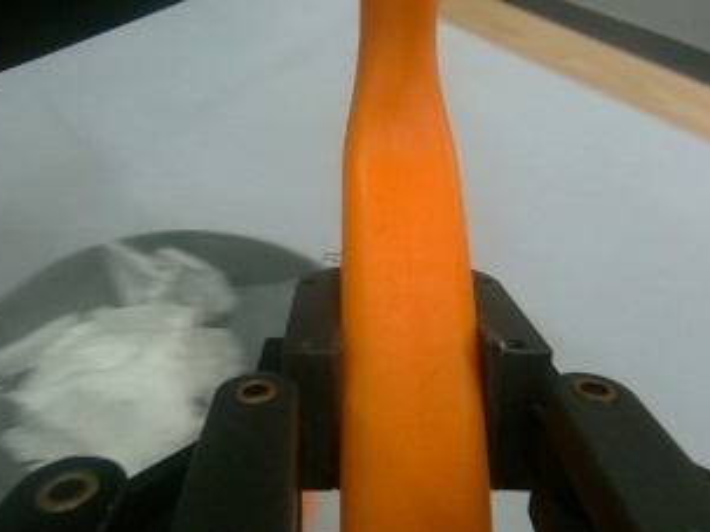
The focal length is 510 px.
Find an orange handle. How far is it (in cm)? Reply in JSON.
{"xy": [415, 486], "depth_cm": 7.3}
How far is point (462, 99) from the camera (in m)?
0.357
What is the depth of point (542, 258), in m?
0.273
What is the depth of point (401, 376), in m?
0.079
